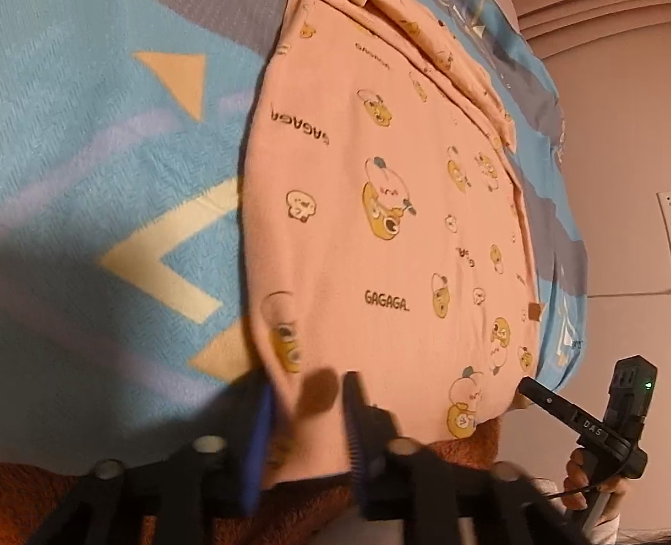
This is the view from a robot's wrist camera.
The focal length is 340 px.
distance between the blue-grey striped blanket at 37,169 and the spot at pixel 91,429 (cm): 7.8
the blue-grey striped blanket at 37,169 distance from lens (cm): 6.5
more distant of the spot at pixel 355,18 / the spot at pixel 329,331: spot at pixel 355,18
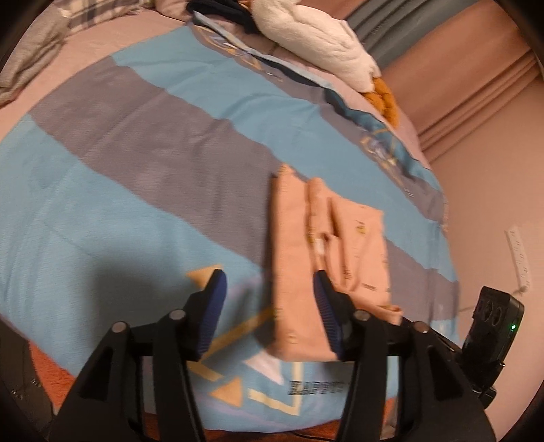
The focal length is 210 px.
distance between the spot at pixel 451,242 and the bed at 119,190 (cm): 165.8
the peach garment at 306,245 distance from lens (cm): 22.1
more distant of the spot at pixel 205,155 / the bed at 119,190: spot at pixel 205,155
